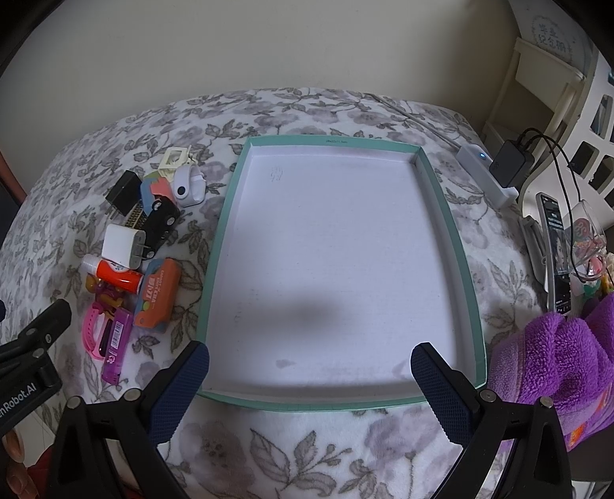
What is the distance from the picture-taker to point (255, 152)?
11.81 inches

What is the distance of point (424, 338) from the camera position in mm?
184

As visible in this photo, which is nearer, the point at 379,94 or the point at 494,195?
the point at 494,195

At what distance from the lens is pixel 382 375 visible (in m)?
0.170

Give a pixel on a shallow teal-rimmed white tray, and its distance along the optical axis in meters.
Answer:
(224, 213), 0.224 meters

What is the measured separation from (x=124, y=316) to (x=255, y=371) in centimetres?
13.2

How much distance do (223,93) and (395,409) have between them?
61.9 cm

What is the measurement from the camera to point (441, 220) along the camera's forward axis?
237 millimetres

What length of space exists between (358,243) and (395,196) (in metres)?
0.085

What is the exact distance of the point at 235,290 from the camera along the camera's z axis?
0.209m

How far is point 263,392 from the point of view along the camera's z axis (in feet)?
0.540

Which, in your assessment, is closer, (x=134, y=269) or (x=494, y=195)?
(x=134, y=269)

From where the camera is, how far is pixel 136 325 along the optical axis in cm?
17.2

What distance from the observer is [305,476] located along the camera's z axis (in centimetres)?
12.6

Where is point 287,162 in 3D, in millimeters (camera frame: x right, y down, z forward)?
(-25, -112, 298)

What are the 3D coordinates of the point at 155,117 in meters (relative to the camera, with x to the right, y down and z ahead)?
(-0.347, -0.315, 0.424)

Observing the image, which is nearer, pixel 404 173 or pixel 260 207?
pixel 260 207

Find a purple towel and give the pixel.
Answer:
[557,361]

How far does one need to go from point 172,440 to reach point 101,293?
15.2 centimetres
